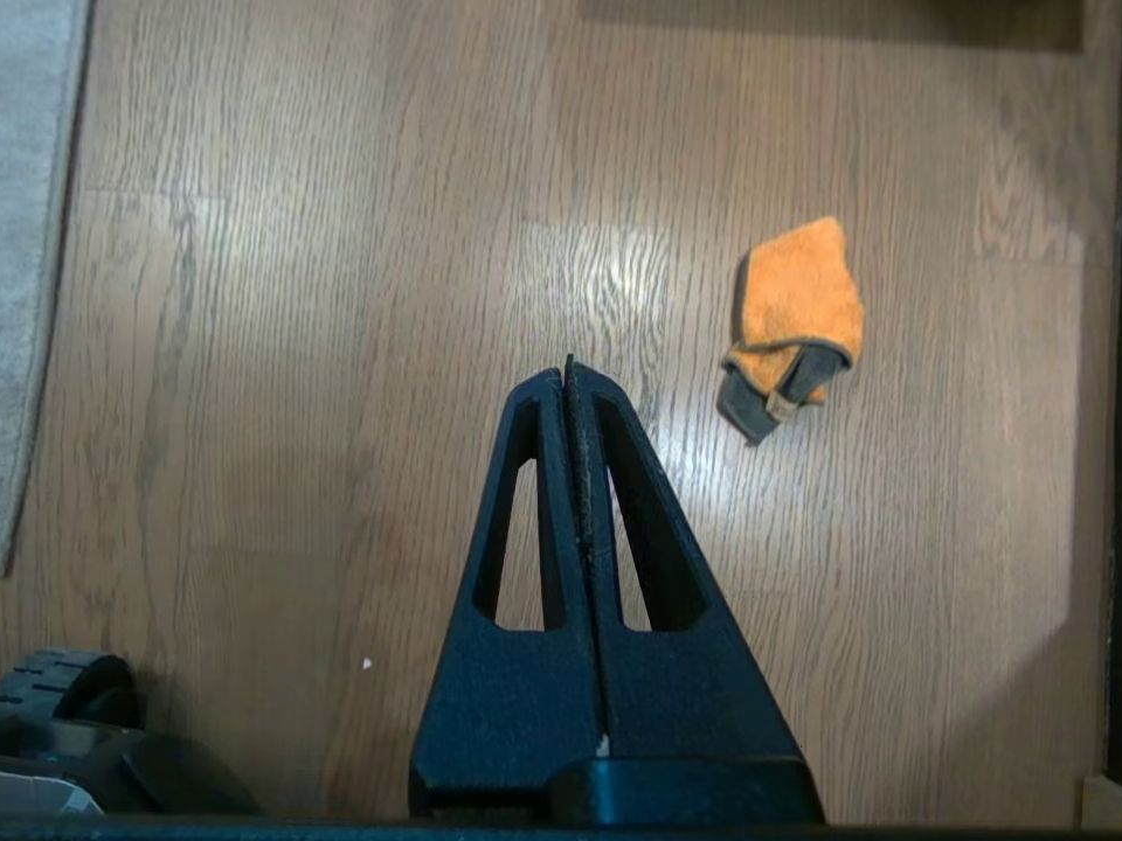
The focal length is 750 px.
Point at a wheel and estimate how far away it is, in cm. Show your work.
Position in the image: (62, 685)
Opposite edges: (3, 677), (135, 692)
Size in the image = √((135 - 3)² + (692 - 677)²) = 133 px
Physical size ≈ 9.7 cm
Depth = focal length × physical size / size in the image = 750 × 9.7 / 133 = 54.7 cm
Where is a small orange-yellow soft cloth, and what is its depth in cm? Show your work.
Position in the image: (800, 311)
Opposite edges: (734, 337), (861, 305)
Size in the image = √((861 - 734)² + (337 - 305)²) = 131 px
Physical size ≈ 9.8 cm
Depth = focal length × physical size / size in the image = 750 × 9.8 / 131 = 56.1 cm
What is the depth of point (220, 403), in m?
0.624
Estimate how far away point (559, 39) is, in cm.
63.9
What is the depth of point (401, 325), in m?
0.625
